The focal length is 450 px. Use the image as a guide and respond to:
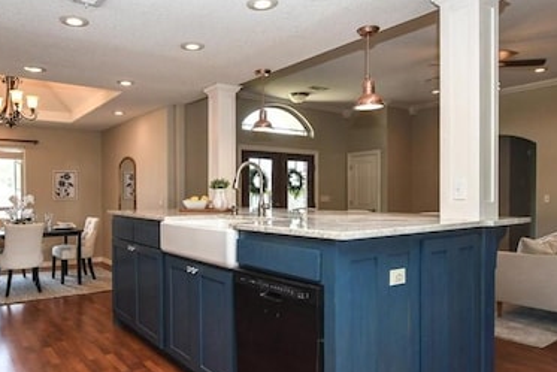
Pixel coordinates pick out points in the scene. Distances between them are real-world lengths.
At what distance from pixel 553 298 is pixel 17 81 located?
6513 millimetres

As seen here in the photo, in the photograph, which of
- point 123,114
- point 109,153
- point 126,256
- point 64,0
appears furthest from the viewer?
point 109,153

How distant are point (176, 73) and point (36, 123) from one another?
4.08 metres

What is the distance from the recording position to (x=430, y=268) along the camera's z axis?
2.35 metres

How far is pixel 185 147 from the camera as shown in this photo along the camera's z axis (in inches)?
240

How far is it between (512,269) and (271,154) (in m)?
4.05

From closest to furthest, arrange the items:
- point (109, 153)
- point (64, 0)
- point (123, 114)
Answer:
point (64, 0)
point (123, 114)
point (109, 153)

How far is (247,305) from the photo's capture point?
7.74 ft

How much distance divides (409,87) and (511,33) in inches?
86.0

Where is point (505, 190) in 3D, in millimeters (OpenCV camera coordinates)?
(3599, 82, 7849)

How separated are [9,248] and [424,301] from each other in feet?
16.2

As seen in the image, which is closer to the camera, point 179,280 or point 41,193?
point 179,280

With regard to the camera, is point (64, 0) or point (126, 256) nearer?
point (64, 0)

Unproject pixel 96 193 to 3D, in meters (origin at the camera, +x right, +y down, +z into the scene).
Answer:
(-3.51, 0.14, 8.20)

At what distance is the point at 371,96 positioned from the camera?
318 cm

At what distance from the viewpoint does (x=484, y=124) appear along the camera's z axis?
2685mm

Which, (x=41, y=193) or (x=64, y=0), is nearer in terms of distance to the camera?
(x=64, y=0)

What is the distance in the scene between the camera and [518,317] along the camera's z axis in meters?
4.70

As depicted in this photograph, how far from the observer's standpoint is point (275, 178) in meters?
7.67

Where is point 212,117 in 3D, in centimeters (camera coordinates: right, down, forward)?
(-77, -79, 509)

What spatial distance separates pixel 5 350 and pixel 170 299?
1540 millimetres

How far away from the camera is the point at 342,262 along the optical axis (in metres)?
1.92

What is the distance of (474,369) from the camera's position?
2666 millimetres
